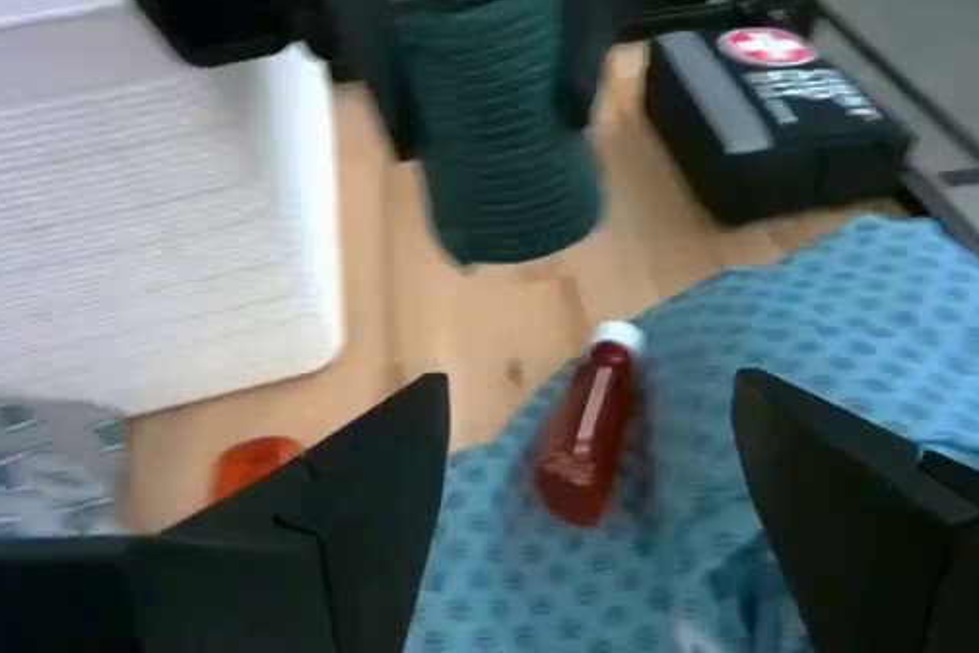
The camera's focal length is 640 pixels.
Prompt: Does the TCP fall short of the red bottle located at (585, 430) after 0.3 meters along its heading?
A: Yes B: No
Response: B: No

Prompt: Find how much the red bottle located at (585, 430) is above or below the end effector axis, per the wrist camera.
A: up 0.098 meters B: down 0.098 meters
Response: B: down 0.098 meters

